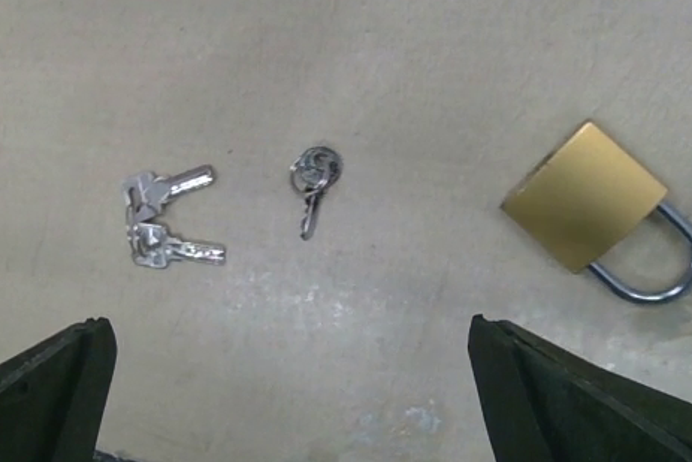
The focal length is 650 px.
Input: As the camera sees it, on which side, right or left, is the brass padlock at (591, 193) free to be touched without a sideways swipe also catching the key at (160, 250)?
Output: right
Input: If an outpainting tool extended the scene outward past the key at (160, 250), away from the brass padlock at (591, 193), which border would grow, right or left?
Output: left
